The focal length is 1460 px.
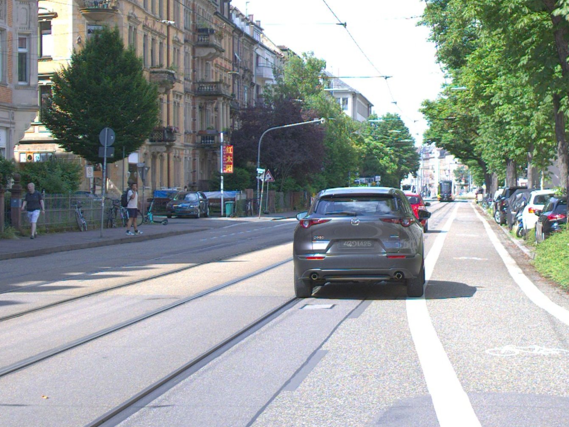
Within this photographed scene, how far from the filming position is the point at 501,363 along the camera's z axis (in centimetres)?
1277

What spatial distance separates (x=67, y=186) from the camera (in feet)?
163

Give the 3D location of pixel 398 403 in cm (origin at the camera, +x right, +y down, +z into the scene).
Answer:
(80, 133, 1034)

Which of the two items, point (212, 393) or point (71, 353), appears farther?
point (71, 353)

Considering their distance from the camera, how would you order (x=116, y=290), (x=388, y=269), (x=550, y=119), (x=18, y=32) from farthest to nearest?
(x=18, y=32)
(x=550, y=119)
(x=116, y=290)
(x=388, y=269)

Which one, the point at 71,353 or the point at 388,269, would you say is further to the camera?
the point at 388,269

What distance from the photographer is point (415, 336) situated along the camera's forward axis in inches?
592

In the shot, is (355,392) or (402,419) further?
(355,392)

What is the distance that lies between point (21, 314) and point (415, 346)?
589 centimetres

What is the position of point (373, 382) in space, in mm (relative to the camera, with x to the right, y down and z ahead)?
(700, 1317, 11481)

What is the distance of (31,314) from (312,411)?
8.59 metres

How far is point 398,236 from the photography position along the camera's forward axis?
19059 millimetres

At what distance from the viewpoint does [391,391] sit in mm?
11162

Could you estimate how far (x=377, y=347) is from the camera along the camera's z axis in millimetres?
14053

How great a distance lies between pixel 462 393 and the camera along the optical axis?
10845 millimetres

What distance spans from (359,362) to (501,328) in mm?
3510

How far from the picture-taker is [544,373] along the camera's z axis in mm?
12022

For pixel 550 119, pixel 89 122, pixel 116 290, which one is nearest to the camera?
pixel 116 290

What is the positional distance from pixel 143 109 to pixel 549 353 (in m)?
54.6

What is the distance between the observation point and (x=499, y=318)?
17.1 m

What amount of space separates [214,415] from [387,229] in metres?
9.64

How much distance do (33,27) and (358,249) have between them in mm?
46537

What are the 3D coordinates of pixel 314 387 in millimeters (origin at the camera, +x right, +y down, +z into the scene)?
(226, 1315, 11130)
